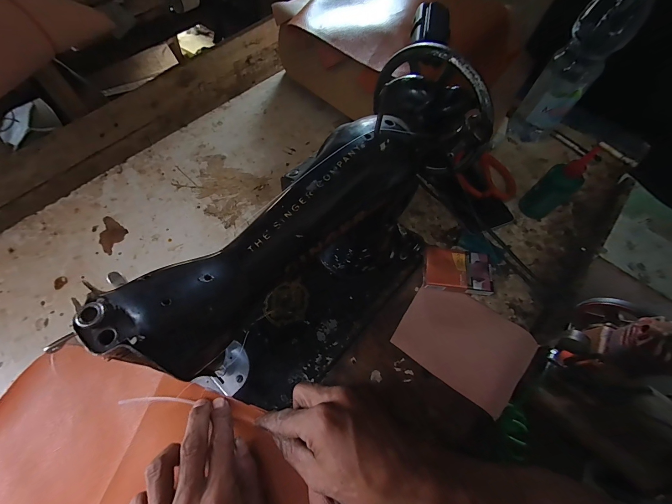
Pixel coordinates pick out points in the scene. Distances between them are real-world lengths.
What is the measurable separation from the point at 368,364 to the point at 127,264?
32.4cm

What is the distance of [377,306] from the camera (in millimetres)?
366

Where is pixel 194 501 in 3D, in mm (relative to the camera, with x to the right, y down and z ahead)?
(-110, 194, 227)

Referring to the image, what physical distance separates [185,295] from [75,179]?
50.2cm

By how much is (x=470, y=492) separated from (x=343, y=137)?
306 mm

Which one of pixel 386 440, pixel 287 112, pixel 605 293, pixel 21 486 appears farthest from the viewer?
pixel 605 293

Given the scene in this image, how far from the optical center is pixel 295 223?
213 millimetres

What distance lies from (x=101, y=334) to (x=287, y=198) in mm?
138

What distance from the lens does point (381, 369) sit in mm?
331

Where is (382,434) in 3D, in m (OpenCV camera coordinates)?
(0.039, 0.153, 0.244)

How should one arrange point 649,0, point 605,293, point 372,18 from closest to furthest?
point 649,0 < point 372,18 < point 605,293

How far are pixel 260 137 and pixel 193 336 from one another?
38.3 centimetres

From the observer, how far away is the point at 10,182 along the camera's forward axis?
442 mm

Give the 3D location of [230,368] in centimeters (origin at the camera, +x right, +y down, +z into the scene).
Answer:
(-11.7, 13.0, 32.5)

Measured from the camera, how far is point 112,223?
39.6cm

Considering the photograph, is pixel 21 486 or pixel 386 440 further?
pixel 21 486

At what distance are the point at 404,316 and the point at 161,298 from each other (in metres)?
0.273

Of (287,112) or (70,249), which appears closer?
(70,249)

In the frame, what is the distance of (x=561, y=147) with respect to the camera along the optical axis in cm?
49.6

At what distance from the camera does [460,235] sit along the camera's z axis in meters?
0.408

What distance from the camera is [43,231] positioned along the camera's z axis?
38.3 centimetres

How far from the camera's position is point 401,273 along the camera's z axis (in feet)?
1.270

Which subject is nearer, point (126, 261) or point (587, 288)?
point (126, 261)
